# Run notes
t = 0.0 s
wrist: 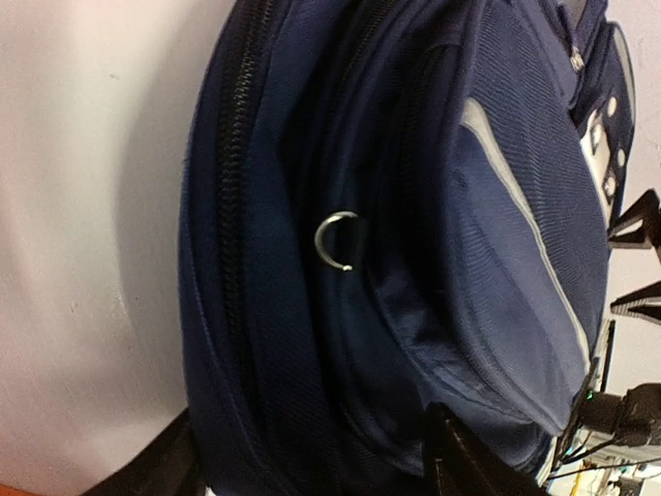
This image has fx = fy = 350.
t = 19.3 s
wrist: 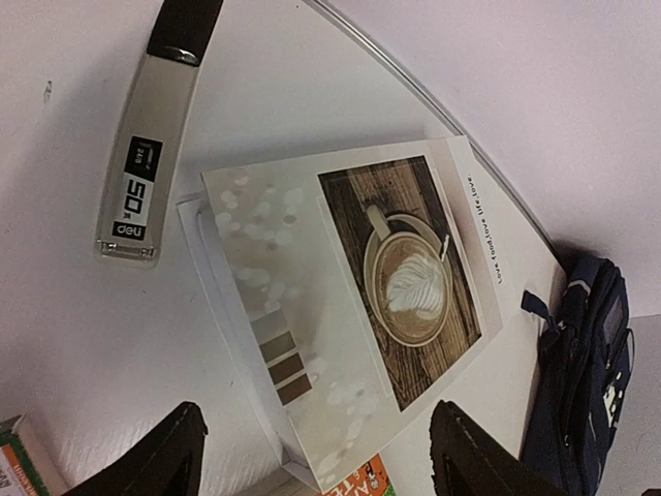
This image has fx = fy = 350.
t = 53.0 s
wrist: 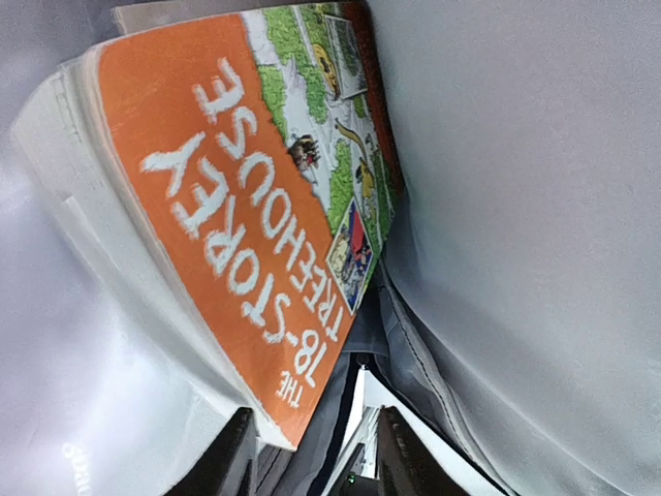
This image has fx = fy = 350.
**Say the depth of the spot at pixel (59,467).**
0.107m

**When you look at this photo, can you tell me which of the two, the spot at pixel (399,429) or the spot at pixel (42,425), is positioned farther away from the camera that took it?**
the spot at pixel (42,425)

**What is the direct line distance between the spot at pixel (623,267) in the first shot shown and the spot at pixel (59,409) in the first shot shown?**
0.679m

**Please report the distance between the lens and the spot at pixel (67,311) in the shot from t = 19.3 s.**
0.129m

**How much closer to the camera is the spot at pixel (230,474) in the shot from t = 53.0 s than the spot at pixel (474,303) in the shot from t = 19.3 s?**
0.166m

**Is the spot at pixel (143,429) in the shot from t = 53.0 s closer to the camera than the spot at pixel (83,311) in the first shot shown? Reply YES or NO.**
NO

